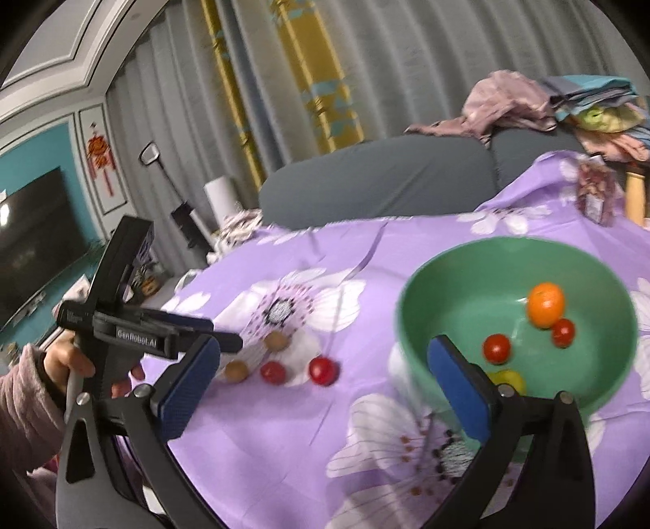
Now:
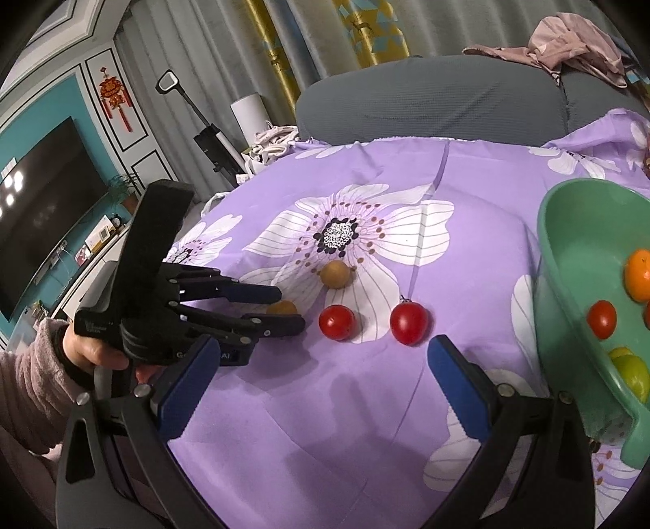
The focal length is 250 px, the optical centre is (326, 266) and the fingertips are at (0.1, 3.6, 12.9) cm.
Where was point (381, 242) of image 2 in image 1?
[310, 316]
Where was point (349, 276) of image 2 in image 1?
[285, 341]
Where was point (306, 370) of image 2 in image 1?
[250, 405]
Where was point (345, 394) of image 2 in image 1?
[276, 419]
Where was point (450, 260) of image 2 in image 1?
[357, 325]
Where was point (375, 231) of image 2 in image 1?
[306, 308]
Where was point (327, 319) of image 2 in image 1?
[265, 369]
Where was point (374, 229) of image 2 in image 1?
[305, 306]
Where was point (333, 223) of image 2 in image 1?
[277, 302]
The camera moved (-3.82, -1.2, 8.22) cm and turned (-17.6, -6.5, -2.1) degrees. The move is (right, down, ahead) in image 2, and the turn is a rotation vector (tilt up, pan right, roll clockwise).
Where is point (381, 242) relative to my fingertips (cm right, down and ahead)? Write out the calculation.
Match in image 1: (310, 316)
Lens distortion: small
Corrected for the turn = (310, 316) rotated by (17.6, 6.5, 2.1) degrees = (338, 238)
Disparity in x = 338 - 381 = -43 px
Pixels from centre = 338 - 326 = 12 px
Depth = (focal length × move right - pixels from centre × move ahead) / disparity = (250 × (-3.82) - 12 × 8.22) / (-43) = (-955 - 98.64) / (-43) = -1053.64 / (-43) = 24.5 cm
Right of the camera = (x - centre x) × depth / focal length = (381 - 326) × 24.5 / 250 = 5.4 cm
Down from the camera = (y - centre y) × depth / focal length = (242 - 266) × 24.5 / 250 = -2.4 cm
Offset = (right, down, depth) - fingertips = (5.4, -2.4, 24.5) - (0.1, 3.6, 12.9) = (5.3, -6.0, 11.6) cm
Between the fingers? no
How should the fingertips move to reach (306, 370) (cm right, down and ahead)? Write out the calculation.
Match in image 1: (250, 405)
Lens distortion: too large to triangulate
Estimated depth ≈ 17.7 cm
Right of the camera ≈ -1.5 cm
Down from the camera ≈ 7.9 cm
Offset = (right, down, depth) - fingertips = (-1.5, 7.9, 17.7) - (0.1, 3.6, 12.9) = (-1.6, 4.3, 4.8) cm
Between the fingers? no
